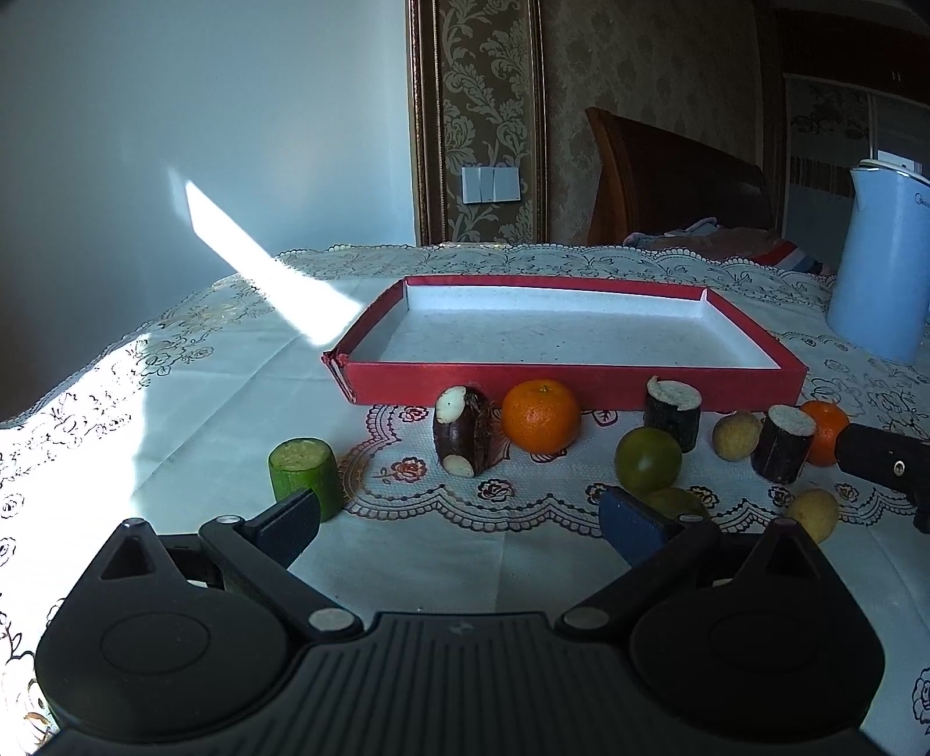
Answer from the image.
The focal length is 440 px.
[INFO] the orange fruit at (540, 416) span across: 4.2 centimetres
[INFO] shallower of the green fruit at (647, 457) and the orange fruit at (540, 416): The green fruit
